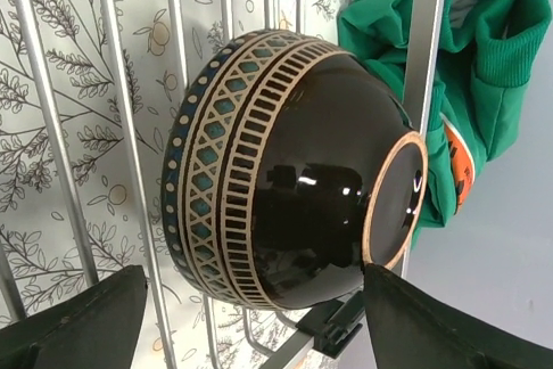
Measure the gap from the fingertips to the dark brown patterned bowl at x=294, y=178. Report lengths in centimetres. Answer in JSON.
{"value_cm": 3.8}

